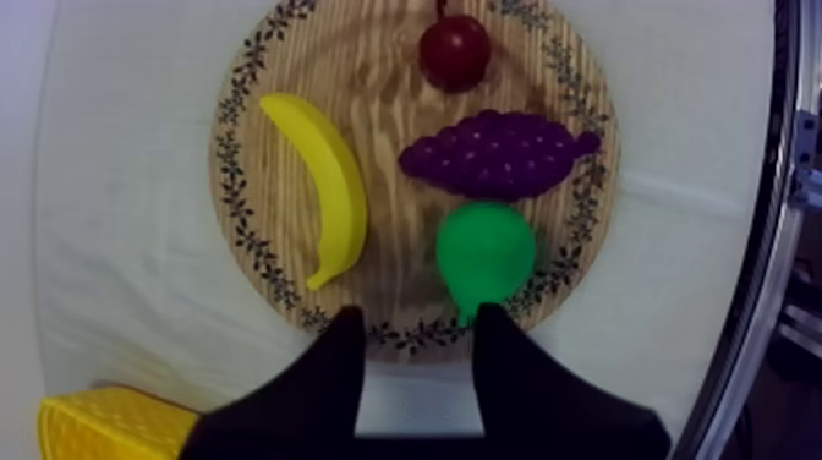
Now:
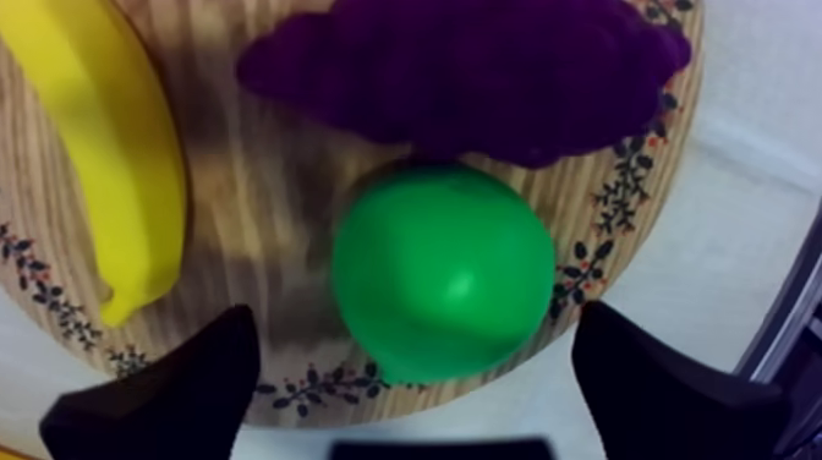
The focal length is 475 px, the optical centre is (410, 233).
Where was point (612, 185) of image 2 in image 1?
[575, 215]
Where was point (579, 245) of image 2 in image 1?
[562, 249]
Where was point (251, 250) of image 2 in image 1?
[395, 252]
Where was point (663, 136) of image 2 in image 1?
[600, 187]
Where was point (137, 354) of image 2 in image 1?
[320, 311]
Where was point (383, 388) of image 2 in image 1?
[460, 335]
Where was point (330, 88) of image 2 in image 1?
[436, 166]
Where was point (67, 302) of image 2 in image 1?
[284, 278]
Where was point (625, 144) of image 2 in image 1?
[579, 192]
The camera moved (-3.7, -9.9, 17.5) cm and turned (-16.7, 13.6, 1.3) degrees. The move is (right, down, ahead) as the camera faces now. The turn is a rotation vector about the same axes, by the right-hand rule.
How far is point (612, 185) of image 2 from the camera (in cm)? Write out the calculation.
In image 1: (575, 215)
Lens distortion: too large to triangulate
Depth ≈ 17.5 cm
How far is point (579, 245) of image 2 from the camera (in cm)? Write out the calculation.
In image 1: (562, 249)
Lens distortion: too large to triangulate
Depth ≈ 18.4 cm
